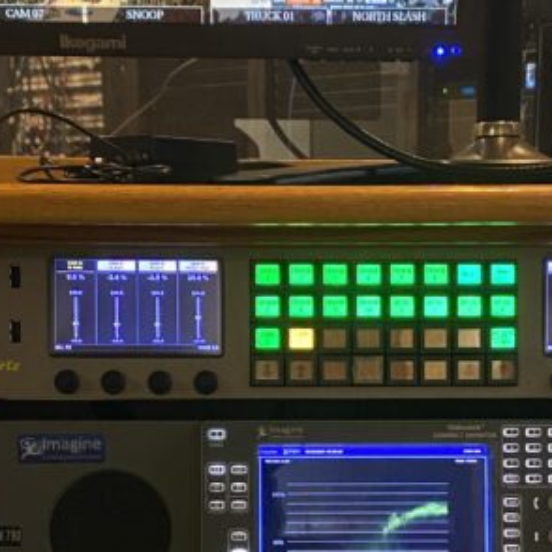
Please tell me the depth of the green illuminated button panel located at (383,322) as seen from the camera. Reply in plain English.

I'd estimate 96.0 centimeters.

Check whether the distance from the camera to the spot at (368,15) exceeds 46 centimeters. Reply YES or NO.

YES

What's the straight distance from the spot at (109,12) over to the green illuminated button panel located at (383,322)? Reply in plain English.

It's about 24.5 centimeters.

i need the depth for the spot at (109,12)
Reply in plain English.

Maybe 96.2 centimeters.

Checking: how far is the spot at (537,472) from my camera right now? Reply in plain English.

Roughly 95.4 centimeters.

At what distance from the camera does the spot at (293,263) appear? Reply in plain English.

Looks like 96.0 centimeters.

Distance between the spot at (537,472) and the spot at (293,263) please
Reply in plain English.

It comes to 18.9 centimeters.

